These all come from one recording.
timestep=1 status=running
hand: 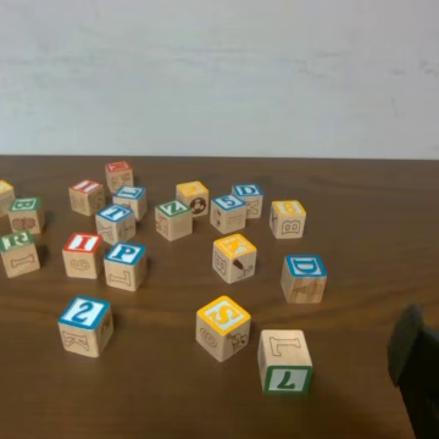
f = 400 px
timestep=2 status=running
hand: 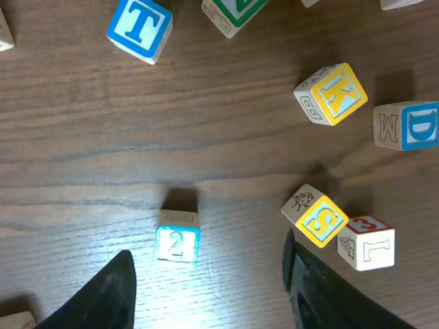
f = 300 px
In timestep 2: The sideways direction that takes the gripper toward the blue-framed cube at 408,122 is right.
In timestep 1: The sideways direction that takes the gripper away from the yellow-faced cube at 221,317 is left.
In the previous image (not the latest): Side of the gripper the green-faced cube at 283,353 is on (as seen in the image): right
